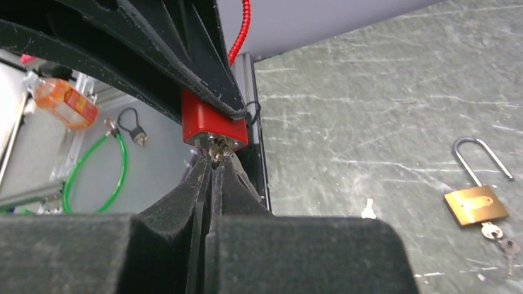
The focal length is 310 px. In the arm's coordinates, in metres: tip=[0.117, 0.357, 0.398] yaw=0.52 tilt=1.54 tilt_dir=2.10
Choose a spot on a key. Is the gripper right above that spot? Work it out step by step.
Key: pixel (492, 233)
Going straight down, the gripper lands at: (329, 292)
Offset right in the image ≈ 0.218 m
Offset up in the image ≈ 0.054 m
Image right, in the arm's axes = (cos(yaw), sin(yaw)) = (cos(0.52), sin(0.52)) = (0.868, 0.497)
Image up, in the arm's axes = (-sin(yaw), cos(yaw)) = (-0.497, 0.868)
Move = offset right × image right + offset up × image up = 0.218 × (0.868, 0.497) + 0.054 × (-0.497, 0.868) = (0.162, 0.155) m
Target = tip + move = (0.117, 0.357) + (0.162, 0.155) = (0.279, 0.512) m
Distance to move = √(0.162² + 0.155²) = 0.224 m
Lined up (within 0.02 m)? 0.224 ≥ 0.02, so no
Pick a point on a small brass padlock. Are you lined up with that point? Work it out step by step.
Small brass padlock: pixel (475, 206)
Going straight down, the gripper lands at: (329, 292)
Offset right in the image ≈ 0.212 m
Offset up in the image ≈ 0.087 m
Image right, in the arm's axes = (cos(yaw), sin(yaw)) = (cos(0.52), sin(0.52)) = (0.868, 0.497)
Image up, in the arm's axes = (-sin(yaw), cos(yaw)) = (-0.497, 0.868)
Move = offset right × image right + offset up × image up = 0.212 × (0.868, 0.497) + 0.087 × (-0.497, 0.868) = (0.141, 0.181) m
Target = tip + move = (0.117, 0.357) + (0.141, 0.181) = (0.258, 0.538) m
Distance to move = √(0.141² + 0.181²) = 0.229 m
Lined up (within 0.02 m)? 0.229 ≥ 0.02, so no
